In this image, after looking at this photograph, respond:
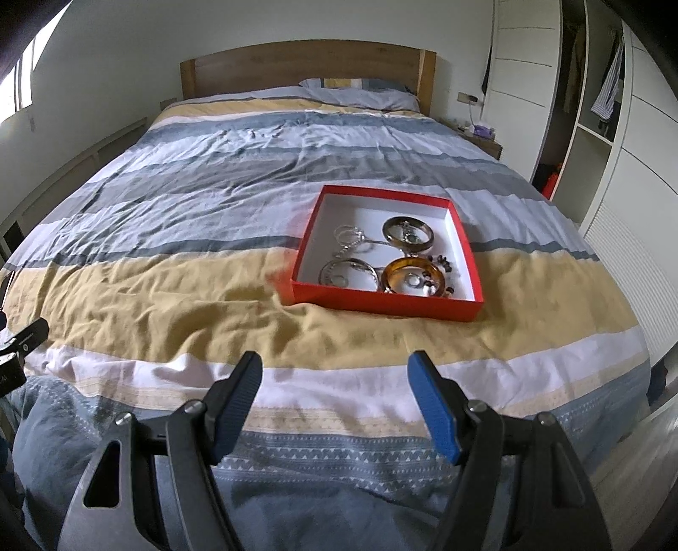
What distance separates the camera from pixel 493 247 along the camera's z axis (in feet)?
1.142

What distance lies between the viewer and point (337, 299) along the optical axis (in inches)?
10.37

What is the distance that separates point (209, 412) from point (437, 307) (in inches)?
9.36

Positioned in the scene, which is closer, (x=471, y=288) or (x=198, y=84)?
(x=471, y=288)

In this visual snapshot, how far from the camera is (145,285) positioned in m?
0.277

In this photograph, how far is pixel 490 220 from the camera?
402 mm

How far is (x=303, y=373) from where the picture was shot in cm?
22.1

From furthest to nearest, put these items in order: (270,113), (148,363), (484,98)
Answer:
(484,98) → (270,113) → (148,363)

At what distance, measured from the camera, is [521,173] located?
4.151ft

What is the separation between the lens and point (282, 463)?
15.4cm

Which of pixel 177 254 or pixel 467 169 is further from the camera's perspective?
pixel 467 169

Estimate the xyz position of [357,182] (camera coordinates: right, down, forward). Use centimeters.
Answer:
(4.2, -19.9, 47.3)

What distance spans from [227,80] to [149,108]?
2.580 feet

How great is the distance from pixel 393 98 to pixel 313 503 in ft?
5.815

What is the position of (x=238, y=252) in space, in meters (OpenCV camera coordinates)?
(-0.129, -0.044, 0.329)

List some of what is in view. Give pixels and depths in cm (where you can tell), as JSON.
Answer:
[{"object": "dark bangle", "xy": [428, 239]}, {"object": "silver bangle", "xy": [328, 269]}, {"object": "bed", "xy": [178, 203], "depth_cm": 42.7}, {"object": "red box", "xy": [383, 303], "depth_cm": 25.9}, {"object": "amber bangle", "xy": [391, 271]}]

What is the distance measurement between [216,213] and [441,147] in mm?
739

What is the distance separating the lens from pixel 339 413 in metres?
0.181
